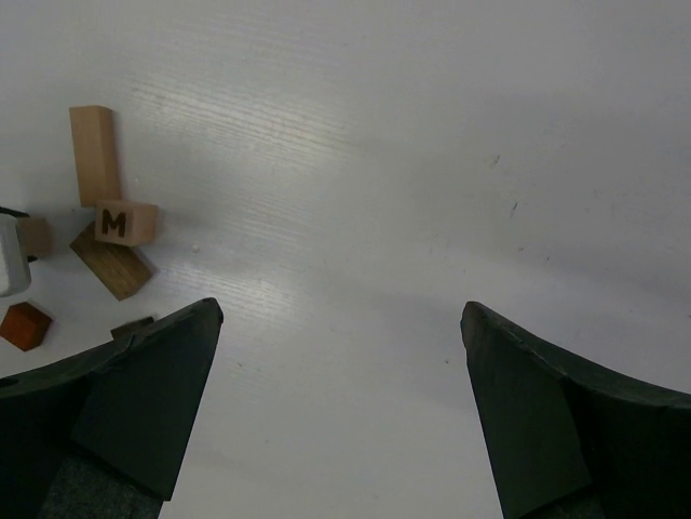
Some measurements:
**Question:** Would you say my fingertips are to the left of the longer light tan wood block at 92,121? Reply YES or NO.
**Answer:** NO

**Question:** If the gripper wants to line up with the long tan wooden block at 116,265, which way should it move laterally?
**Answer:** Left

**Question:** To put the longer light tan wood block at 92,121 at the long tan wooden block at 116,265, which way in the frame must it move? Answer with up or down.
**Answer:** Down

